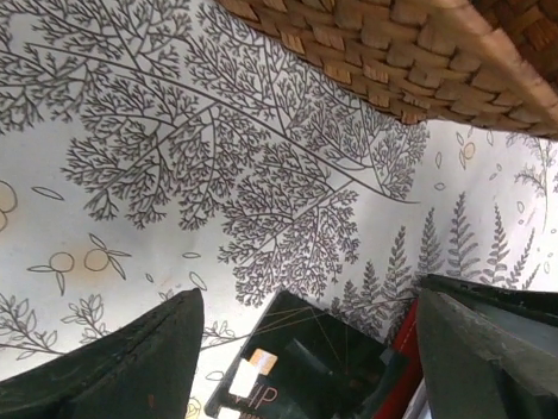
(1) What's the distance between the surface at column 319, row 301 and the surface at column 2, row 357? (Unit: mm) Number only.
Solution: 107
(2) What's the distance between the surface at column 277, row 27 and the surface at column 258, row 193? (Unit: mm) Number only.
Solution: 54
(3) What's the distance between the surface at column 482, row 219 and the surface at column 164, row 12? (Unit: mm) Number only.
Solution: 172
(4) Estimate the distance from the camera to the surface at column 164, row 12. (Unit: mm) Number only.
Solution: 139
